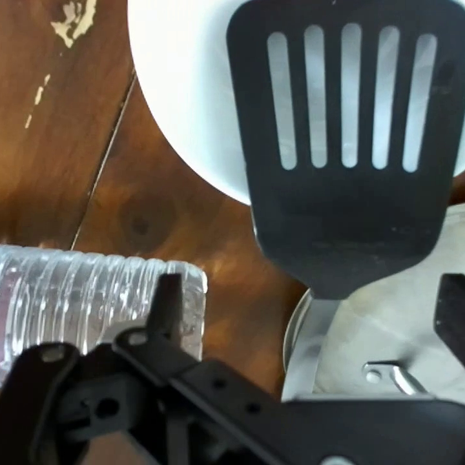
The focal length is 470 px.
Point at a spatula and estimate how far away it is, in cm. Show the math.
Location: (349, 214)
Endpoints: (249, 190), (449, 190)
Size in the image = 449 - 249 = 200 px
Physical size: about 6.9 cm
Distance from the camera = focal length * physical size / size in the image = 470 * 6.9 / 200 = 16.2 cm
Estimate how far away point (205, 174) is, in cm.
17.4
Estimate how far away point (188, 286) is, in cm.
20.9
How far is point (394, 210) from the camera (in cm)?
16.6
